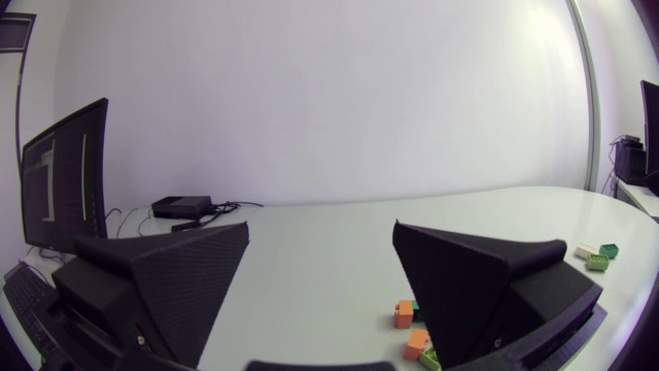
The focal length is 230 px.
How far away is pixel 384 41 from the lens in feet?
2.28

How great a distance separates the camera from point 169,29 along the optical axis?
750mm

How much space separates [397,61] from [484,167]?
0.52 meters

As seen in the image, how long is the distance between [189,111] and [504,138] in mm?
1253

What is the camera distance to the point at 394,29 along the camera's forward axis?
2.232ft

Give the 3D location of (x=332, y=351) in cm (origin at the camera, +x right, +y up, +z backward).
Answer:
(1.8, -24.0, -23.6)

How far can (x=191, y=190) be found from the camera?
0.88 metres

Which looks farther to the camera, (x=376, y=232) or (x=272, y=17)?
(x=272, y=17)

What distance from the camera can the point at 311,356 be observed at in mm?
230

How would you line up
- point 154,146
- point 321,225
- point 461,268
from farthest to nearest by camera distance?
point 154,146
point 321,225
point 461,268

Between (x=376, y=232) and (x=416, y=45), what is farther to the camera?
(x=416, y=45)

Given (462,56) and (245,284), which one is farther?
(462,56)

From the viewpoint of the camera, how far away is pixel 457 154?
0.74 m

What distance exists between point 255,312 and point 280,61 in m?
0.74

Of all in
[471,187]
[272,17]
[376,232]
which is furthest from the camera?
[471,187]

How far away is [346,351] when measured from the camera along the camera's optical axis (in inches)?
9.17

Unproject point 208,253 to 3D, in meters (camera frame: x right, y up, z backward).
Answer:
(-0.039, -0.030, -0.072)

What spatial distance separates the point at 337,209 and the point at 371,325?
488mm

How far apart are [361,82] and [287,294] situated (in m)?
0.65

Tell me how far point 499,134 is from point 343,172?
64.7 centimetres

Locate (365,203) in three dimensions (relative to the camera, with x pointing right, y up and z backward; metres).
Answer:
(0.159, -0.122, -0.786)

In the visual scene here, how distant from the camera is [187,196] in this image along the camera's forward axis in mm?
843

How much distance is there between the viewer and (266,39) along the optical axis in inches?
28.78
